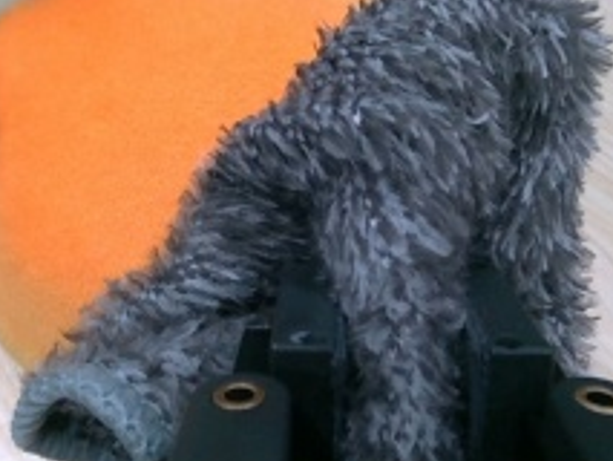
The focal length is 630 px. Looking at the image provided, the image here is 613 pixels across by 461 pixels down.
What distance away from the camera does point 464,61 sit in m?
0.09

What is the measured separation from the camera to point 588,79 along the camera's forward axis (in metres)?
0.09

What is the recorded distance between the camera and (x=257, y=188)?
9.4 cm

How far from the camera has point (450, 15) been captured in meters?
0.09

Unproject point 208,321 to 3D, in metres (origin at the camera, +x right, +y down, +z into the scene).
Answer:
(-0.015, 0.014, 0.095)

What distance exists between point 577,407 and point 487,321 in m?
0.01

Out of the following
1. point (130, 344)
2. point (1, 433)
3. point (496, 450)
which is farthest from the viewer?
point (1, 433)

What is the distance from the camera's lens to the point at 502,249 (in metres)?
0.09

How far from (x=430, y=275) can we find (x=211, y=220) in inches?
1.37

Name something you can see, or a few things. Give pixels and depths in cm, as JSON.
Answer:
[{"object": "grey fuzzy cloth", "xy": [433, 151], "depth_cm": 8.4}]

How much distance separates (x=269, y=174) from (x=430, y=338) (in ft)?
0.11

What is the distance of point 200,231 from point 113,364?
0.92 inches

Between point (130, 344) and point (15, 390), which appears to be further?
point (15, 390)

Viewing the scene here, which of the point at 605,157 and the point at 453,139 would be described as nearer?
the point at 453,139

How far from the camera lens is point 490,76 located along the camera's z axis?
0.09m

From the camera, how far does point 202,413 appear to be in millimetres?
66

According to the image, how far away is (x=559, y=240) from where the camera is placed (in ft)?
0.31

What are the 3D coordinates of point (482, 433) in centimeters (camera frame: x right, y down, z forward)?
(2.1, 2.4, 7.4)
